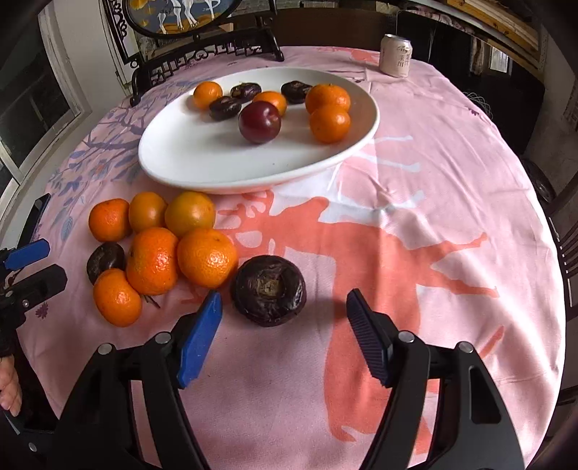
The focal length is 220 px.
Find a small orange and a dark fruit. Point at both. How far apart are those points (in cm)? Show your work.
Small orange: pixel (207, 256), depth ~ 11.5 cm
Dark fruit: pixel (267, 287), depth ~ 11.4 cm
Offset in the image plane ~ 3.6 cm
Depth offset = 11.5 - 11.4 = 0.1 cm
Total distance = sqrt(offset in the image plane**2 + depth offset**2) = sqrt(3.6**2 + 0.1**2) = 3.6 cm
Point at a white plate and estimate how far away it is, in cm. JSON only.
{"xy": [189, 150], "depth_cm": 20.6}
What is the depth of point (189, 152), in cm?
20.5
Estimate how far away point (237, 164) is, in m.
0.186
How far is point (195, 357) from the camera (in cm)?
7.6
